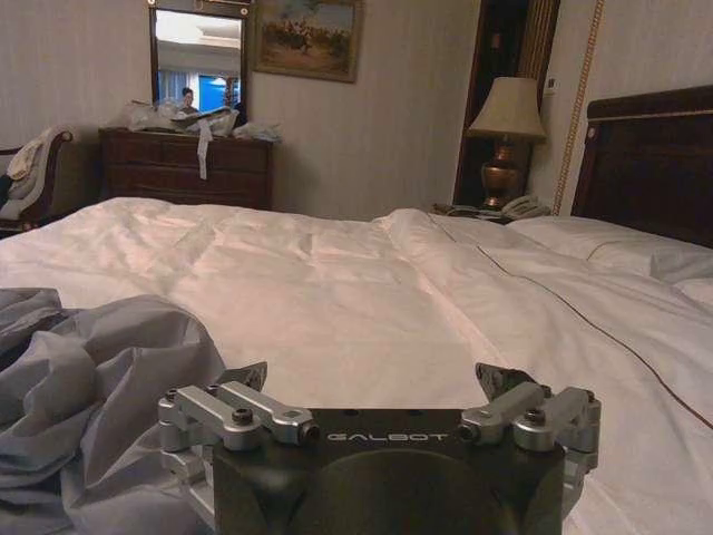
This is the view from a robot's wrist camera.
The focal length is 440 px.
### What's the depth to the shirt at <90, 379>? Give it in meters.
The shirt at <90, 379> sits about 0.38 m away.

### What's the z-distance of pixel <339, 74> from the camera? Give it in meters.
3.54 m.

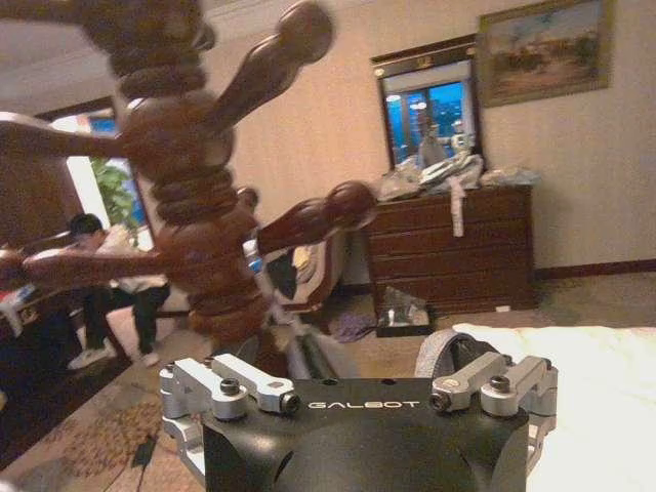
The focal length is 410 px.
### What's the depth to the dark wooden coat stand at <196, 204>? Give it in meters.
The dark wooden coat stand at <196, 204> sits about 0.30 m away.

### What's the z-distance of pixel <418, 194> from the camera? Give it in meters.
2.92 m.

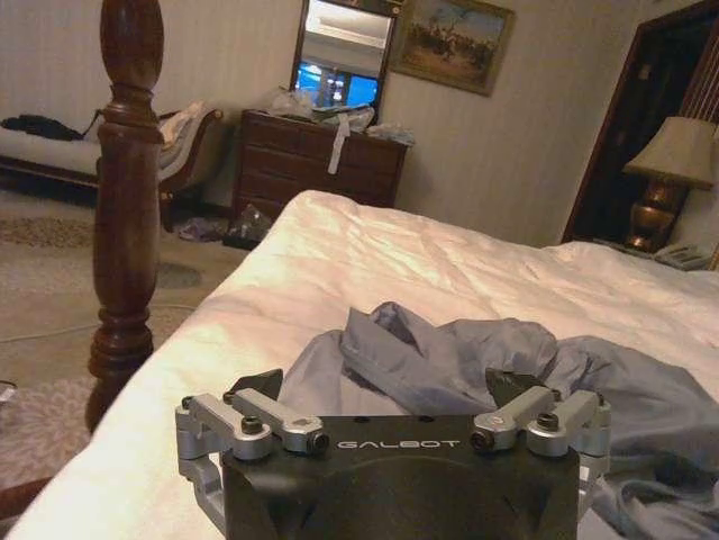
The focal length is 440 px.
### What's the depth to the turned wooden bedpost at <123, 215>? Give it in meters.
The turned wooden bedpost at <123, 215> sits about 0.67 m away.

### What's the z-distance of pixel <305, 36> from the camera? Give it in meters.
3.33 m.

